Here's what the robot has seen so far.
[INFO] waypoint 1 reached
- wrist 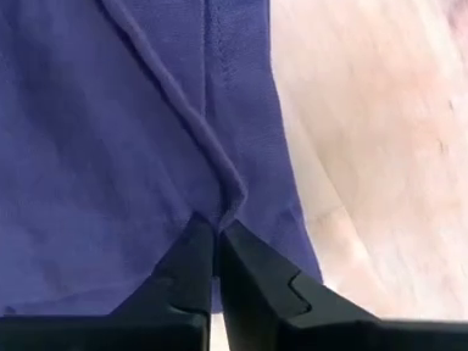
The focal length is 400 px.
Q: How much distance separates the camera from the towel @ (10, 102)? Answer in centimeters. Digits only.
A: 10.1
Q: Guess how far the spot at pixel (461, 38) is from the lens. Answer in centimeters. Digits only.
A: 11.5
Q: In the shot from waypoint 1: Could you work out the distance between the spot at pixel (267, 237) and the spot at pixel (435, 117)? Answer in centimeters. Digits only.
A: 5.9
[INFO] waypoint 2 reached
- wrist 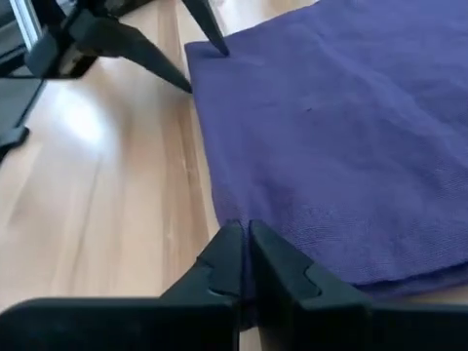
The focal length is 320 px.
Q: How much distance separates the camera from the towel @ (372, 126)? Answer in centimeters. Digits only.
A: 13.4
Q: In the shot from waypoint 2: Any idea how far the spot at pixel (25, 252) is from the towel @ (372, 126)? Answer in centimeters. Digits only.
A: 19.1
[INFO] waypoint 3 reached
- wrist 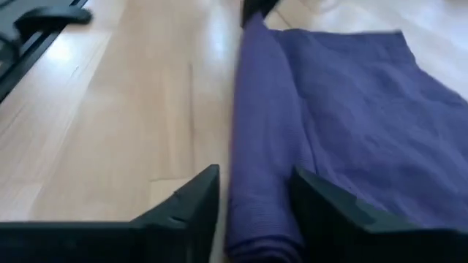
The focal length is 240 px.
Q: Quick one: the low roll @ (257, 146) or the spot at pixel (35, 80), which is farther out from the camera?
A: spot at pixel (35, 80)
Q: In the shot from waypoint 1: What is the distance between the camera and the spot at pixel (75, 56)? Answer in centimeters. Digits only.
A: 10.1
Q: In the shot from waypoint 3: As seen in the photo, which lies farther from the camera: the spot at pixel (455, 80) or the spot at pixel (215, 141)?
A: spot at pixel (455, 80)
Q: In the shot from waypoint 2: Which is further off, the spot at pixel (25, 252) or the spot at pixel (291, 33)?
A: spot at pixel (291, 33)
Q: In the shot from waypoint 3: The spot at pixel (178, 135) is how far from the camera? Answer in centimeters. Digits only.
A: 13.5
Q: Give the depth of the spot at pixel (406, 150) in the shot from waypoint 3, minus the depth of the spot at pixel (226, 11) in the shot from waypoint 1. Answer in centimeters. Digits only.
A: 3.1
